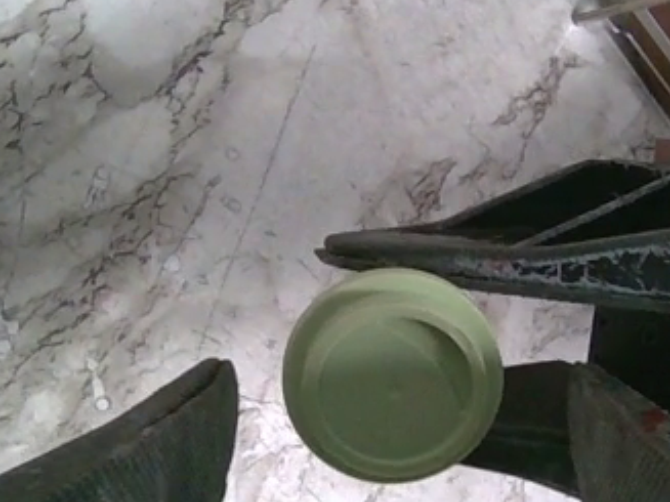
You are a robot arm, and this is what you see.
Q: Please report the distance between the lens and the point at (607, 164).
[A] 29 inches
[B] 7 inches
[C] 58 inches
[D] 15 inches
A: [B]
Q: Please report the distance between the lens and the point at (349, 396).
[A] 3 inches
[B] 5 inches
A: [B]
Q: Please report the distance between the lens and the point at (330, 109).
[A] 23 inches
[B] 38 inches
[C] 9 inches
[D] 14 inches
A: [D]
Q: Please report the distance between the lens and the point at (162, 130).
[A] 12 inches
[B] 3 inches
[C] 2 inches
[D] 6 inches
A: [A]
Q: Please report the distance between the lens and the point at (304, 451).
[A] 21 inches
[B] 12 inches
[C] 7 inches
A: [B]
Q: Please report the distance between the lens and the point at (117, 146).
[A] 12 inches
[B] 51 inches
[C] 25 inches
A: [A]
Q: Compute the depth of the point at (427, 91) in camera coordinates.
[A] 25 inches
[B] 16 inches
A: [B]
